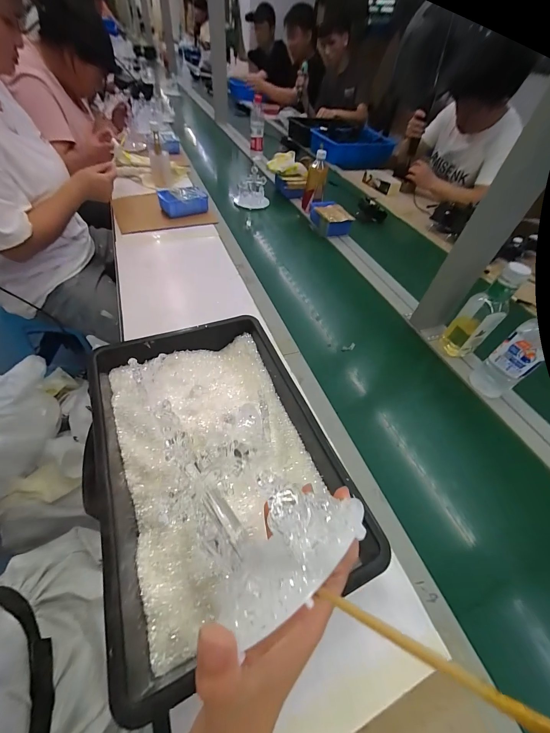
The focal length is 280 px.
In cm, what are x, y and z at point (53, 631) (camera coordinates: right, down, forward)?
(-25.3, 30.4, 32.4)

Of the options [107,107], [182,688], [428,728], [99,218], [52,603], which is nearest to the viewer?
[182,688]

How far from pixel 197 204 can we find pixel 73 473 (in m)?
0.906

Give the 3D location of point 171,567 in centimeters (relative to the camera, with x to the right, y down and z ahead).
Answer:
(-11.8, 23.0, 32.3)

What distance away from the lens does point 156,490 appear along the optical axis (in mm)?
380

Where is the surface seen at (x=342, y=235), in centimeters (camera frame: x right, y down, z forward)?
(23.0, -44.5, 96.3)

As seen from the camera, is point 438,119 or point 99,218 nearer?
point 99,218

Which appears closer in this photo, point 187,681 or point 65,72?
point 187,681

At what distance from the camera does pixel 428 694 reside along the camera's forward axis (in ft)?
0.992

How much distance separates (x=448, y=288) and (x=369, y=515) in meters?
0.522

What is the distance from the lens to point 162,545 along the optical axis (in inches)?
13.01

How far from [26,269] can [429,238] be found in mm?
1351

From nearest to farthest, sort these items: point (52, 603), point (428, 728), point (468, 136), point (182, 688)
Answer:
point (182, 688) < point (428, 728) < point (52, 603) < point (468, 136)

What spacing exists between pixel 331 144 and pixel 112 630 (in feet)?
6.256

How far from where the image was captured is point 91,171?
0.793m

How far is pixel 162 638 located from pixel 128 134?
1821mm

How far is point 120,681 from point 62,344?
1557mm

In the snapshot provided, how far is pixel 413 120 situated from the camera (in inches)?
43.56

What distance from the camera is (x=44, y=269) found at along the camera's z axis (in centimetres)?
85.1

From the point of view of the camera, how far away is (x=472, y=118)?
1.134 meters

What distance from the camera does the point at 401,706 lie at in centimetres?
29.6

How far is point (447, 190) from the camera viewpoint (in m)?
1.263

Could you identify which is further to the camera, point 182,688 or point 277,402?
point 277,402
